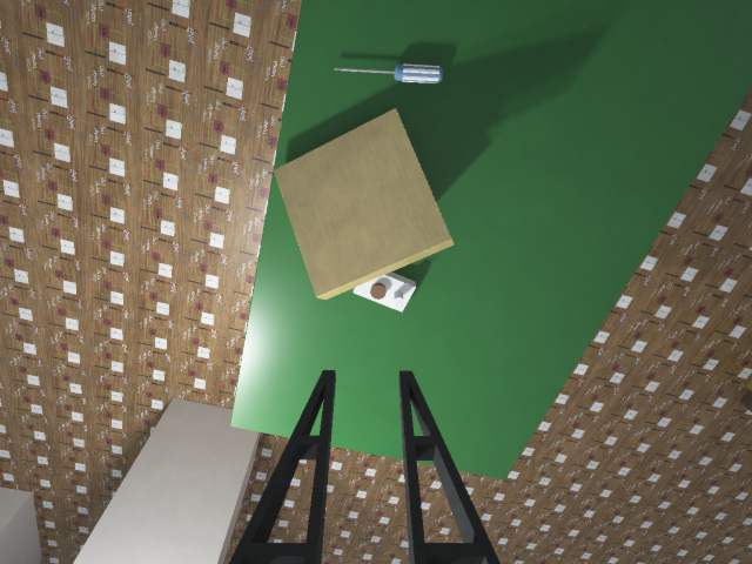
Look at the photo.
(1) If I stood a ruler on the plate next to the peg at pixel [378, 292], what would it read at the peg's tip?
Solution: About 0.9 cm.
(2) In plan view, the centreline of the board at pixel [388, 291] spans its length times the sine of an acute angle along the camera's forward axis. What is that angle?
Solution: About 25°.
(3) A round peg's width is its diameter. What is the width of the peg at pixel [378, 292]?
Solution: About 2.4 cm.
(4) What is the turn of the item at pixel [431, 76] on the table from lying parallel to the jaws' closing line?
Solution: About 2°.
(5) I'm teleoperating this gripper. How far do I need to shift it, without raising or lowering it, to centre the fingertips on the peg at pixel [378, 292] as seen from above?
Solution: About 21.0 cm.
